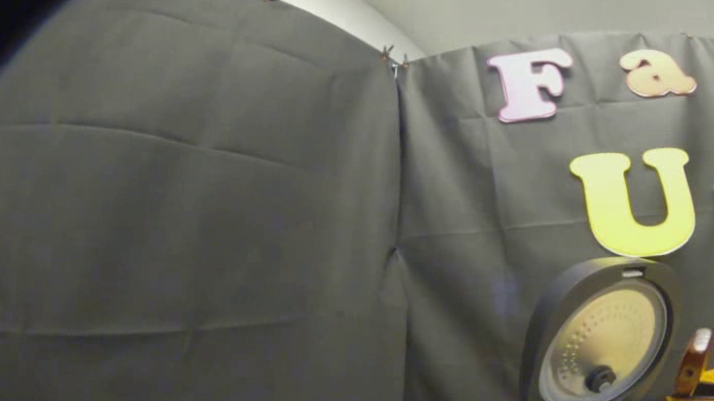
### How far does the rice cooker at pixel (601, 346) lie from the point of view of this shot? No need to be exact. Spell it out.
twenty-nine centimetres

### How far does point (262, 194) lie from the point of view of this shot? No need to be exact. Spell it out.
sixty-seven centimetres

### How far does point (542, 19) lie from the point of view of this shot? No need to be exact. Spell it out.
one hundred eighty-one centimetres

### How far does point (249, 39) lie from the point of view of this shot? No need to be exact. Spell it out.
seventy-four centimetres

